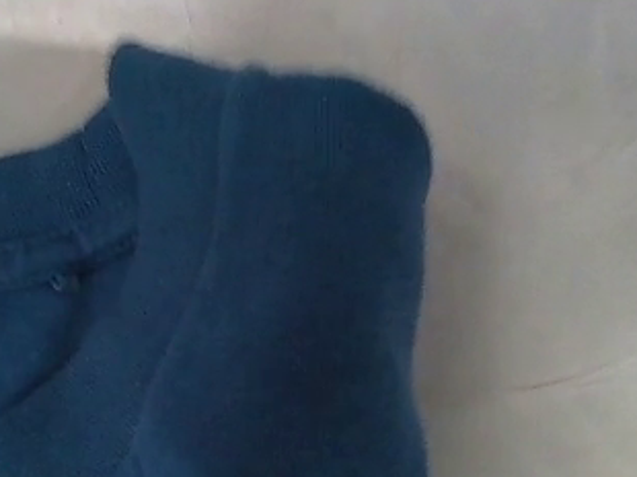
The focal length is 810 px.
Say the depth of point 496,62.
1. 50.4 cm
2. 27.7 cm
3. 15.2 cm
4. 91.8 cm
3
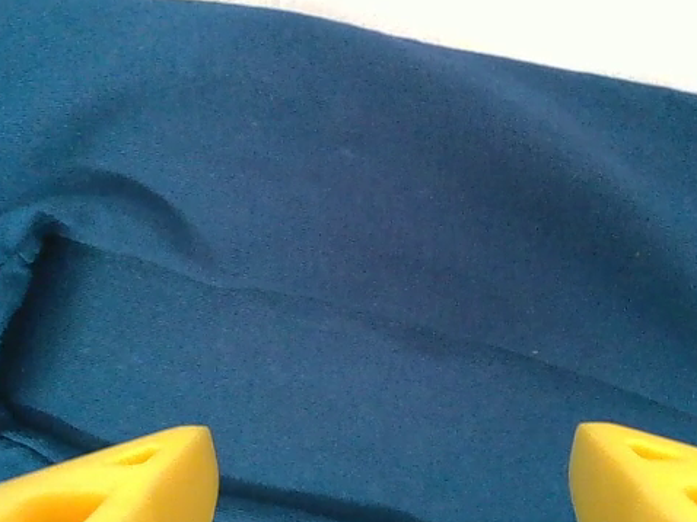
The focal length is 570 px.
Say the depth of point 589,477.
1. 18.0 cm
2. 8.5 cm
2
